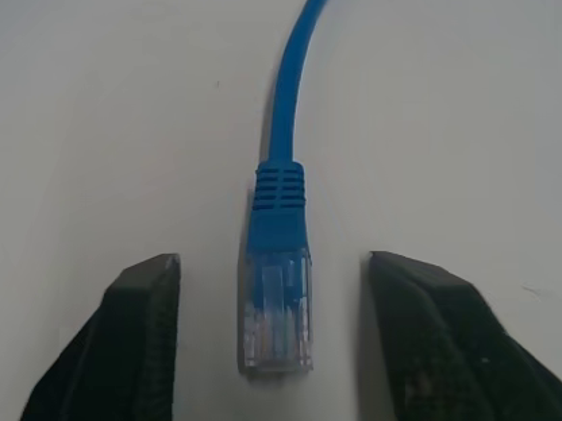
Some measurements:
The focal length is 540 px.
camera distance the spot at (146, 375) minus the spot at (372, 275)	-3 cm
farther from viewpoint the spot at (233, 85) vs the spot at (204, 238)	The spot at (233, 85)
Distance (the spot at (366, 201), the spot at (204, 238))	3 cm
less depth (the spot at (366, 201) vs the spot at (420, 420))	The spot at (420, 420)
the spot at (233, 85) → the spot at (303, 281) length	5 cm
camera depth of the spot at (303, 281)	10 cm
